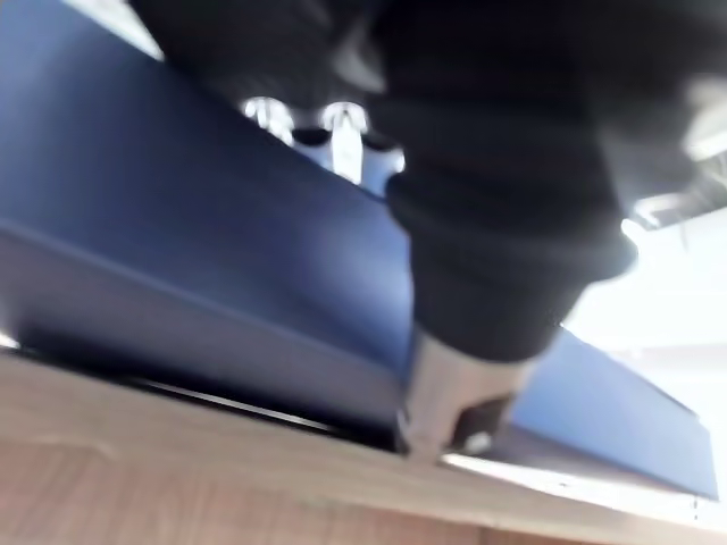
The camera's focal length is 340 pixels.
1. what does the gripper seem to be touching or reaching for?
looks like the lower edge of the long blue object
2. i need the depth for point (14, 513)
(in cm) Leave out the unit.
9.3
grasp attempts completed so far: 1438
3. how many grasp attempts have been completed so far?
1438 grasp attempts
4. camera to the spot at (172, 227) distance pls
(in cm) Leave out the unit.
6.8
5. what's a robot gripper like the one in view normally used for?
it's used for grabbing and moving things.
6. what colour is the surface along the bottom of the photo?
light brown
